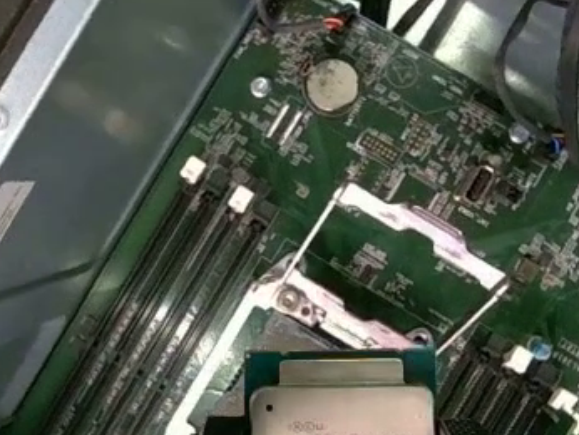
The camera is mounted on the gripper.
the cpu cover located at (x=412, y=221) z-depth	10.0 inches
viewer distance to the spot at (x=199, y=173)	9.4 inches
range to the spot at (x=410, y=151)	10.0 inches
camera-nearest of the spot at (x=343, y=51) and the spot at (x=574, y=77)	The spot at (x=574, y=77)
